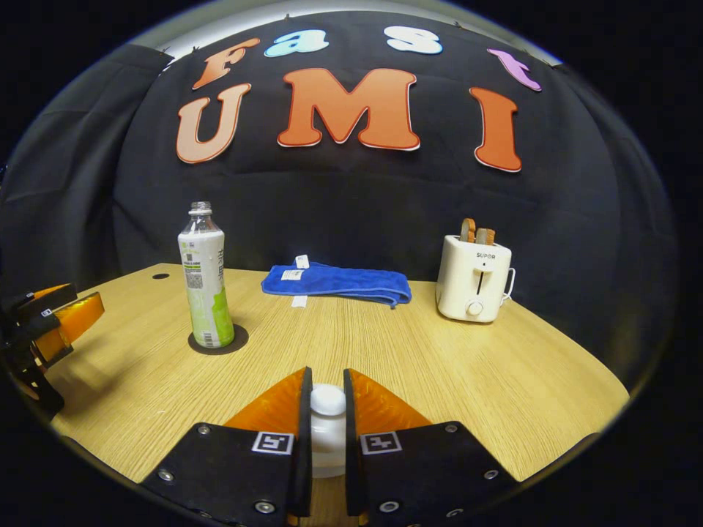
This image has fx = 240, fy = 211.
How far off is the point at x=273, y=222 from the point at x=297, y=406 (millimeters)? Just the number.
653
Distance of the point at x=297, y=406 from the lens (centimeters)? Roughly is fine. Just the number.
10
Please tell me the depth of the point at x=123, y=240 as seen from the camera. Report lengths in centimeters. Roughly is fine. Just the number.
56
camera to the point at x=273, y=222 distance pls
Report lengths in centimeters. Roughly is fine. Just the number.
68
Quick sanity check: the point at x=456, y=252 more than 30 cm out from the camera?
Yes.
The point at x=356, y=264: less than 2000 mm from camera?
Yes.
